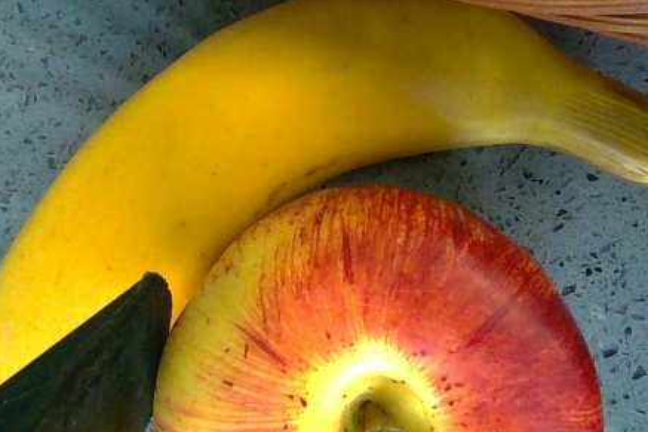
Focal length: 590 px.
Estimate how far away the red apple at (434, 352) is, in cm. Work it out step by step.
Physical size: about 6.2 cm
Edge pixels: (165, 352), (587, 352)
Apparent size = 587 - 165 = 422 px
Distance = focal length * physical size / apparent size = 590 * 6.2 / 422 = 8.7 cm
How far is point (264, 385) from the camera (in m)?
0.082
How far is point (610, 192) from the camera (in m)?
0.139
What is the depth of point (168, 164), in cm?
11.1
